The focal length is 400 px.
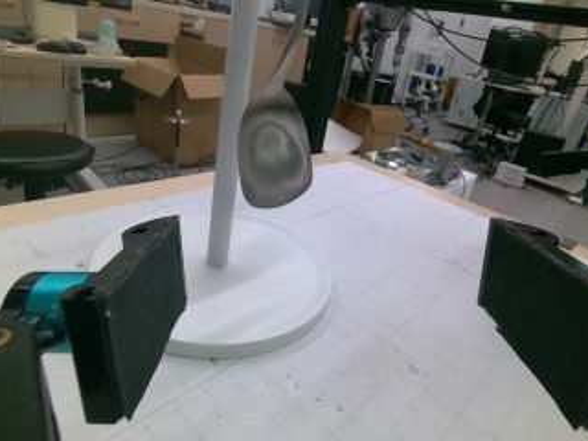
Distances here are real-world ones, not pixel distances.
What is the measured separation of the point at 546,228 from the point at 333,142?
1417 mm

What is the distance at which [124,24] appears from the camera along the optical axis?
2380mm

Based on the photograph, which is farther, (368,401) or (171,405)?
(368,401)

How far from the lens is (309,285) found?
348mm

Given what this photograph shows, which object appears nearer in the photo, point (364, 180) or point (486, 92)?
point (364, 180)

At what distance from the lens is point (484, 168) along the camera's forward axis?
11.026 feet

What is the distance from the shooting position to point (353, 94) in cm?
375.3

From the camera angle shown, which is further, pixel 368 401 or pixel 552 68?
pixel 552 68

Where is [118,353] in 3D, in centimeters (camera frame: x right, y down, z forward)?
(-3.0, 2.3, 6.8)

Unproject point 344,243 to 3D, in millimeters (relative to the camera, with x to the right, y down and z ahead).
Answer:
(57, 26, 451)

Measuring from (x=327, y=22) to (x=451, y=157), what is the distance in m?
1.079

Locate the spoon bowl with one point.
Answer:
(272, 153)

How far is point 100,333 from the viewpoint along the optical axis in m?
0.065

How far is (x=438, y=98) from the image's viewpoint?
5113mm

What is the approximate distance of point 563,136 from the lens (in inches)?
125.27

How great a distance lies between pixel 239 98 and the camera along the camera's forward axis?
0.289 metres

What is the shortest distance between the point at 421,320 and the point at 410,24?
3.795 meters

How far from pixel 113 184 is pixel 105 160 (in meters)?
0.337
